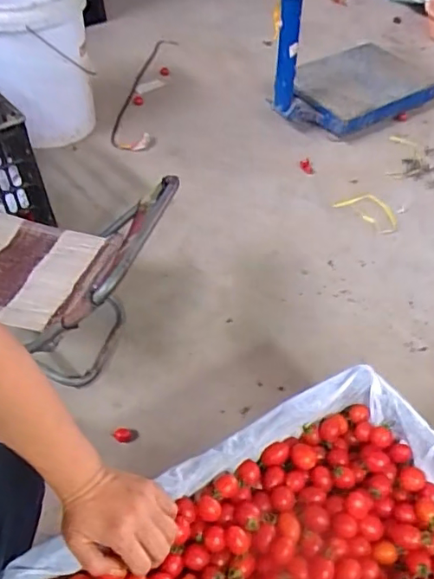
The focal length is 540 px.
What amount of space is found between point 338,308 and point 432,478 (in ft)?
1.771

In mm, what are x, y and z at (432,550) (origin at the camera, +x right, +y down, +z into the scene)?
(240, 290, 569)

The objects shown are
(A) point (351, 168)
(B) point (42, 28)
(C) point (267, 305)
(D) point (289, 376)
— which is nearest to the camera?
(D) point (289, 376)

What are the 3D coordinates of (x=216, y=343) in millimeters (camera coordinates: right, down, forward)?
(-1, 106, 1040)

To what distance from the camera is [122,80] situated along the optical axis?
175.0 cm

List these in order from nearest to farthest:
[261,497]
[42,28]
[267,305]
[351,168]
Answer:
1. [261,497]
2. [267,305]
3. [42,28]
4. [351,168]

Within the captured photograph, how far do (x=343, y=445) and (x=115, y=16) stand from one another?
1972mm

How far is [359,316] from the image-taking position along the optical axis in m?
1.093

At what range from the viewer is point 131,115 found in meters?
1.607

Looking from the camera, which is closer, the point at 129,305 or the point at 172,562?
the point at 172,562

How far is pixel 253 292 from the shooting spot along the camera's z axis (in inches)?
44.85

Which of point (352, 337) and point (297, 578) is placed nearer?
point (297, 578)

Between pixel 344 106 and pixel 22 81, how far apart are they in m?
0.823

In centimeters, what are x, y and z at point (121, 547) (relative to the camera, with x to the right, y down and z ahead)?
(-9.3, 25.2, 51.1)

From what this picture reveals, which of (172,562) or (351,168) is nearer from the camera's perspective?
(172,562)

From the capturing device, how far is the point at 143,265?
118.0 cm

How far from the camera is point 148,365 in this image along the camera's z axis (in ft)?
3.307

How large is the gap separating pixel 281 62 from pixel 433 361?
84.0 centimetres

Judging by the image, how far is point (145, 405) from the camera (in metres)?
0.956

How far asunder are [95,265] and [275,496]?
499 mm

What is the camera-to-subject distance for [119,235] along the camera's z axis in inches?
38.67

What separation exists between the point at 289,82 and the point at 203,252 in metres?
0.523

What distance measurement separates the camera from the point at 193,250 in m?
1.262
